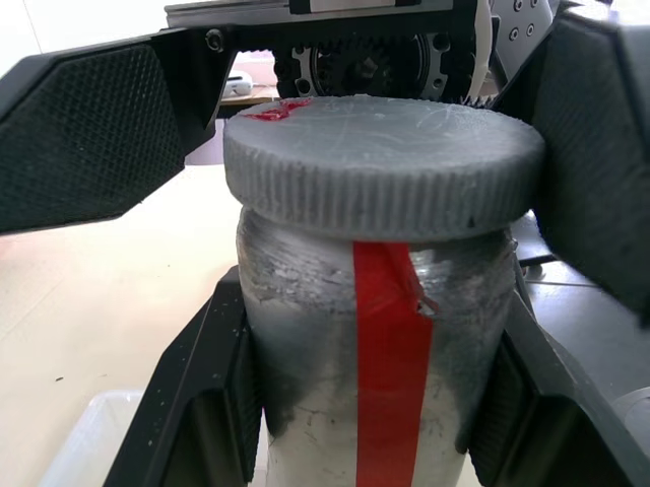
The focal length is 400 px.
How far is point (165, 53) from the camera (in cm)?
7.9
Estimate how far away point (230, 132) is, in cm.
5.9
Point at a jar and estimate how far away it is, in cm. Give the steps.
Location: (376, 346)
Edge pixels: (243, 292), (512, 292)
Span in pixels = 512 - 243 = 269 px
Actual span ≈ 4.2 cm
Distance = focal length * actual span / span in pixels = 400 * 4.2 / 269 = 6.2 cm
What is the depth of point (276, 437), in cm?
7.4
